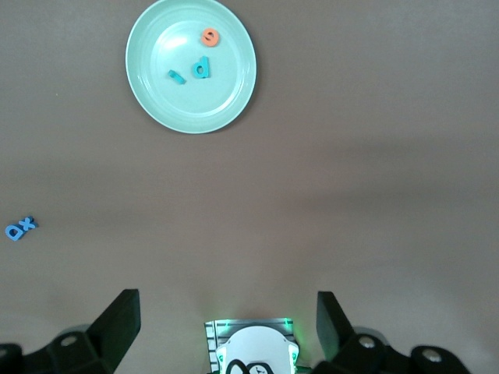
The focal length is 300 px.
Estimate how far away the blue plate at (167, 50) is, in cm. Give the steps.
Real size ≈ 19.7 cm
Opposite edges: (126, 67), (256, 67)
Apparent size = 256 − 126 = 130 px
Distance from the camera = focal length × real size ÷ apparent size = 300 × 19.7 ÷ 130 = 45.5 cm
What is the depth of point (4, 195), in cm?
55.9
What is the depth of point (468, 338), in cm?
68.8
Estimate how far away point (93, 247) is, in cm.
60.1
